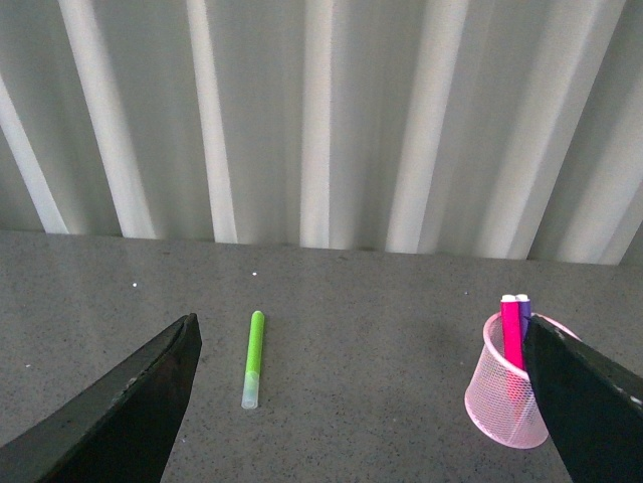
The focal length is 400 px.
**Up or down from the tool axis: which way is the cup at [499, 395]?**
down

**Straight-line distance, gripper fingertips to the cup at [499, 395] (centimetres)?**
31.9 cm

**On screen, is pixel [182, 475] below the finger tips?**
yes

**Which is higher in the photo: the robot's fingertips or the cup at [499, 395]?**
the robot's fingertips

